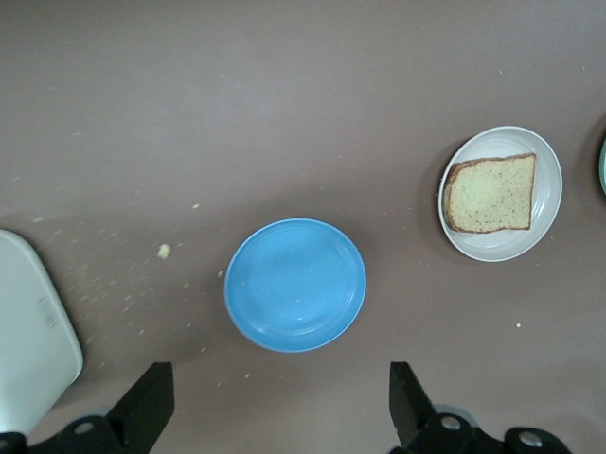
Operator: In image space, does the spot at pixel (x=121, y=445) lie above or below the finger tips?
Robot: below
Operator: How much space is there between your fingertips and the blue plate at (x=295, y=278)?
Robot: 0.366 meters
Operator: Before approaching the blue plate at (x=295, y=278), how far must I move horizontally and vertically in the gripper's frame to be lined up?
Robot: 0.005 meters left, 0.038 meters down
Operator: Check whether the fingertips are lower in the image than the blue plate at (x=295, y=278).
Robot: yes
